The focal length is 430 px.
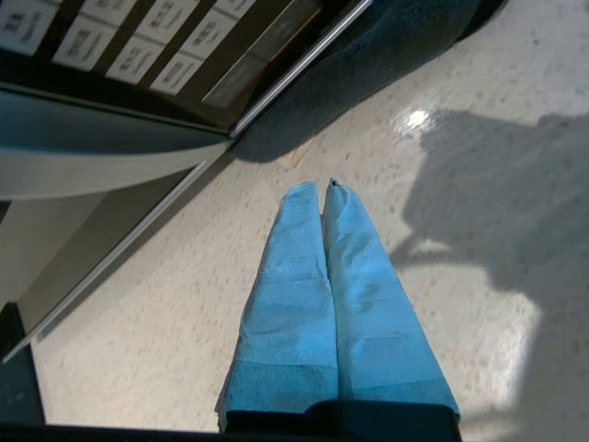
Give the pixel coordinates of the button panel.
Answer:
[117,29]

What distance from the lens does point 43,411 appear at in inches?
17.76

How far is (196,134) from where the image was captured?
22.4cm

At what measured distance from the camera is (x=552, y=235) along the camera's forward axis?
0.167 m

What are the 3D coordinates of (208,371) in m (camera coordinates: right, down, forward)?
(-0.060, 0.103, 0.290)

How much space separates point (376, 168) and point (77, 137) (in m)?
0.134

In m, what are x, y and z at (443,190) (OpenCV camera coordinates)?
(0.065, -0.013, 0.189)

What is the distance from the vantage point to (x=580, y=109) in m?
0.158

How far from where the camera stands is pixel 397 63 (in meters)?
0.199

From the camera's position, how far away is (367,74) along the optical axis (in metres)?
0.208

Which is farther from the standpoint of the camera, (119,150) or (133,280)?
(133,280)

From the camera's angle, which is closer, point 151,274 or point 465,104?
point 465,104

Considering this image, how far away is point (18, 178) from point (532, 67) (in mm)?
202

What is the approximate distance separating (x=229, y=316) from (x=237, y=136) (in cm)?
11.6

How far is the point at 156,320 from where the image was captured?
1.053 feet

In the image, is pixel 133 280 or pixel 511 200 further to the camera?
pixel 133 280

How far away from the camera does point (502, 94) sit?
17.3 centimetres

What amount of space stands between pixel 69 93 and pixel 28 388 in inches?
17.02
